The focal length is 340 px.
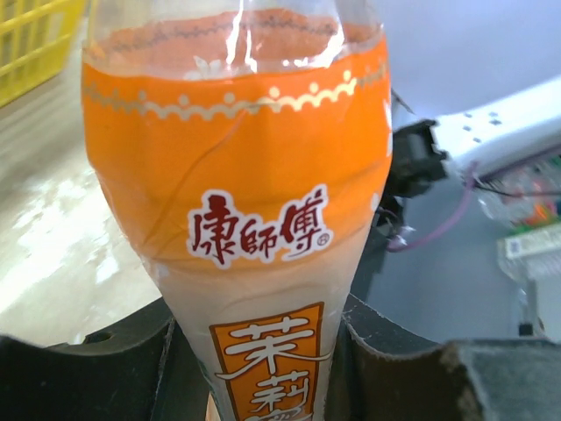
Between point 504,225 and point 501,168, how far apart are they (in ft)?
0.568

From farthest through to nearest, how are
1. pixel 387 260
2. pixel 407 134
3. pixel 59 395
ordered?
pixel 387 260 > pixel 407 134 > pixel 59 395

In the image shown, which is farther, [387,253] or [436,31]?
[436,31]

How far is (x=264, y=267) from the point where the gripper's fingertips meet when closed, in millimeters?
95

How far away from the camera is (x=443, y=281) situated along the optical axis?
23.62 inches

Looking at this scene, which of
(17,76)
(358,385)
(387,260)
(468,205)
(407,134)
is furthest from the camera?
(468,205)

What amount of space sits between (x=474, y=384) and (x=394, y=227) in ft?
1.822

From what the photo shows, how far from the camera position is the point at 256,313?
6.2cm

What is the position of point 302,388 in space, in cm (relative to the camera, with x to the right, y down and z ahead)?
(0.4, 4.3, 8.4)

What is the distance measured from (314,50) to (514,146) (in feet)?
1.492

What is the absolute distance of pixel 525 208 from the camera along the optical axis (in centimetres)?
79.7

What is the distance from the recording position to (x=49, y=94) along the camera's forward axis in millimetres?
336

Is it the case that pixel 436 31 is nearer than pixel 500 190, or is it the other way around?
pixel 436 31

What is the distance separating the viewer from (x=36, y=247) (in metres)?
0.289

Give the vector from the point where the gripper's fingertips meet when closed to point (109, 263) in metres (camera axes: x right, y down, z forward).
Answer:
(-0.158, 0.023, 0.169)

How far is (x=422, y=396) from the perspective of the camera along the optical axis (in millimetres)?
45

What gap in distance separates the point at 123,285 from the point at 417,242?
472 millimetres

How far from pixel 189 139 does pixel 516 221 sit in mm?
971

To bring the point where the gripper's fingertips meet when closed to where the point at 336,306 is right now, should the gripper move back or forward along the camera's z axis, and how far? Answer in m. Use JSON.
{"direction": "back", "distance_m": 0.076}

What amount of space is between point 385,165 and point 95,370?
54mm

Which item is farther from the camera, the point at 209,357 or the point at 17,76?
the point at 17,76

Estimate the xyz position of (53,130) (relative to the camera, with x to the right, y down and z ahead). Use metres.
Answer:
(-0.226, -0.080, 0.327)

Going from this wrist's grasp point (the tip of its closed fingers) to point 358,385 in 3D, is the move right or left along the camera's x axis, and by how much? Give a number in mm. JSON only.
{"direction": "right", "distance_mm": 22}

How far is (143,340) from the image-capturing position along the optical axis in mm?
69

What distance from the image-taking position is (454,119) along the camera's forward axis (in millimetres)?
416

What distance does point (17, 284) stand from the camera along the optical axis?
0.900 feet

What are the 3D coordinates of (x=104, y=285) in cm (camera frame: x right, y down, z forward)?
(-16.5, 6.6, 30.9)
